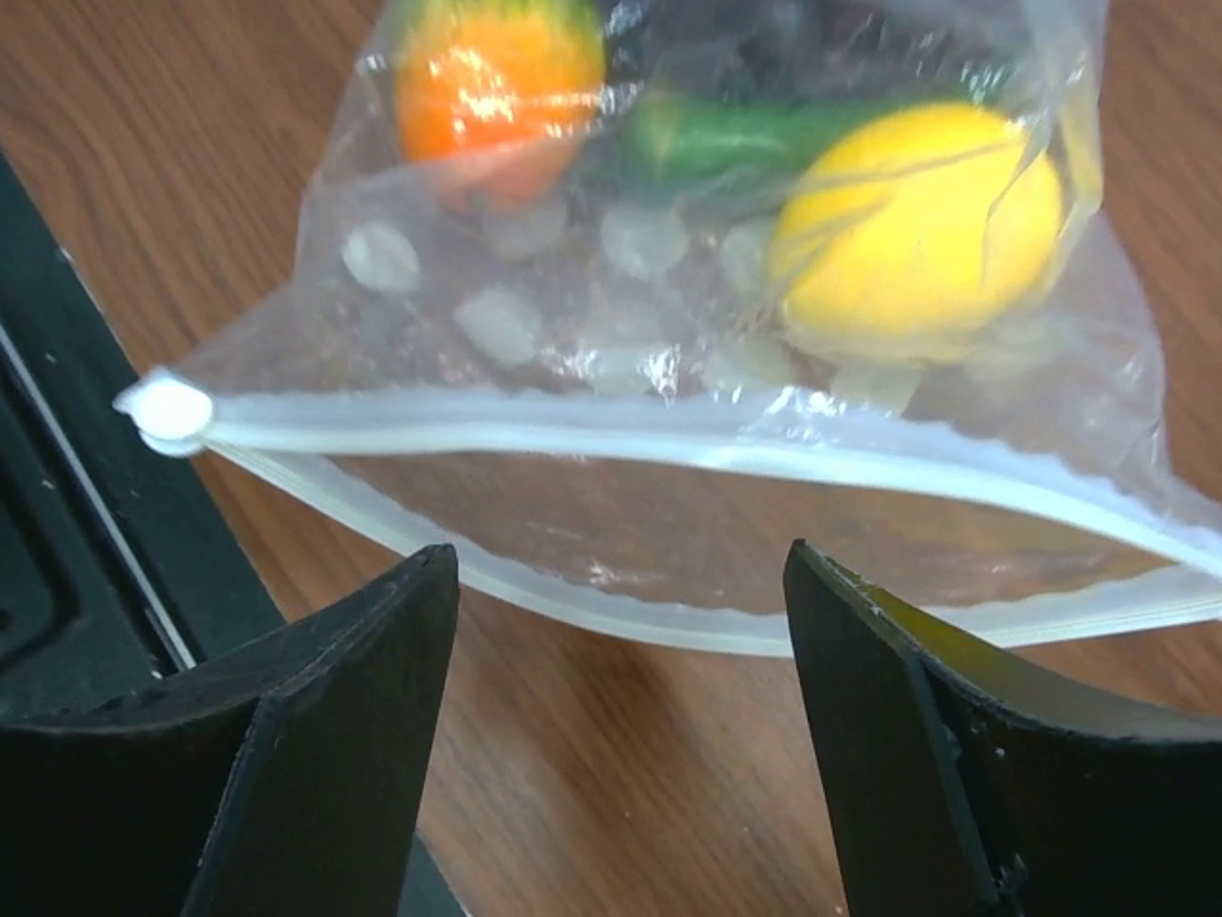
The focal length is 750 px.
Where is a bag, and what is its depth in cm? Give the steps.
Position in the image: (669, 291)
Endpoints: (230, 327), (1154, 327)
Size in pixels = 1154 - 230 = 924 px
Real size: about 31.0 cm
Distance = focal length * real size / size in pixels = 750 * 31.0 / 924 = 25.2 cm
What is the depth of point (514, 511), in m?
0.235
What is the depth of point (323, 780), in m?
0.084
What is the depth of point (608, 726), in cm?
22.4
